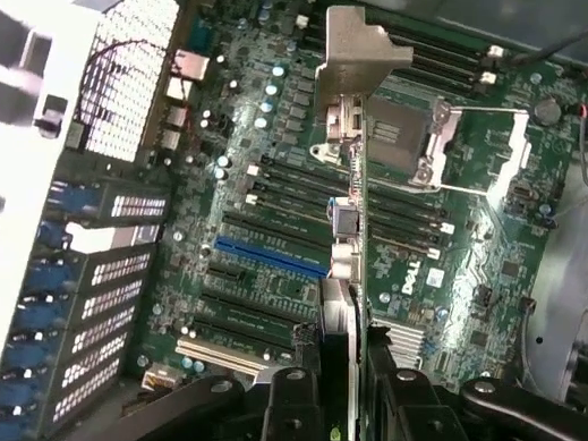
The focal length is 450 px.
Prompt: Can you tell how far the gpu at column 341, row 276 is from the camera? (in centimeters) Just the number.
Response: 15.6

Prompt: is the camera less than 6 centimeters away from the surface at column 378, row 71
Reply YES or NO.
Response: NO

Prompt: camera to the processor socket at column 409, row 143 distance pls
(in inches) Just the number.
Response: 12.9

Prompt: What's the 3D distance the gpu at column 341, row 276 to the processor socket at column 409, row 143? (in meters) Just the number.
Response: 0.202

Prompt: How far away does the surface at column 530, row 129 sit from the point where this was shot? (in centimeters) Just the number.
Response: 32.5

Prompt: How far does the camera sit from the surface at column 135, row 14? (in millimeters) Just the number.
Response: 248

